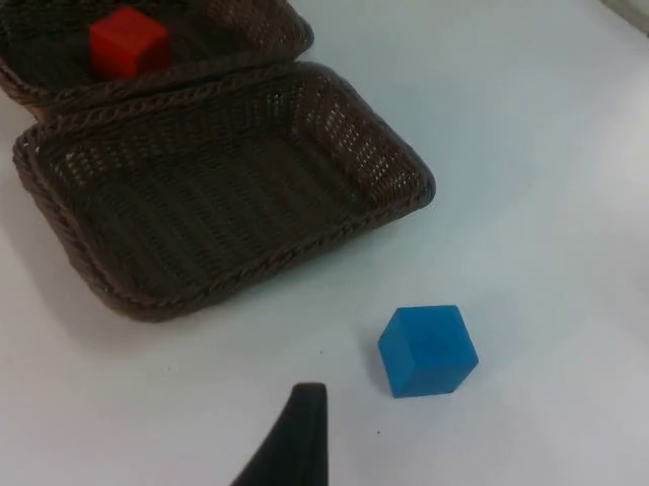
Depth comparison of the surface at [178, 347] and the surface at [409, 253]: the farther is the surface at [409, 253].
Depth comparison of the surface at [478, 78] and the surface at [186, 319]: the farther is the surface at [478, 78].
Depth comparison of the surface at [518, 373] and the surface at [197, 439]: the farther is the surface at [518, 373].
